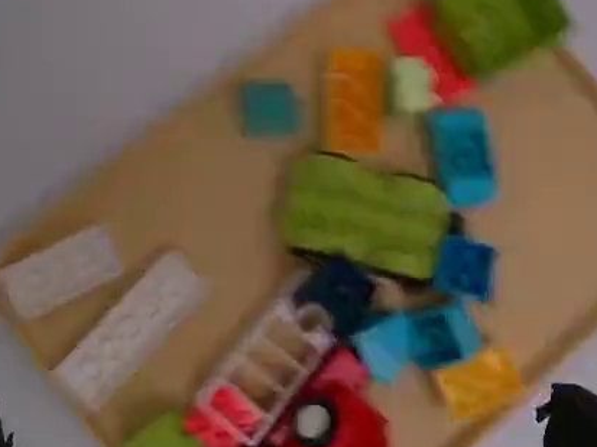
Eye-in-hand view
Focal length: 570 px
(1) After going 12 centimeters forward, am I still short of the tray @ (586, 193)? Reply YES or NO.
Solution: YES
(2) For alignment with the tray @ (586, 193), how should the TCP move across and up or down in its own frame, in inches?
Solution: right 8.2 inches / down 3.1 inches
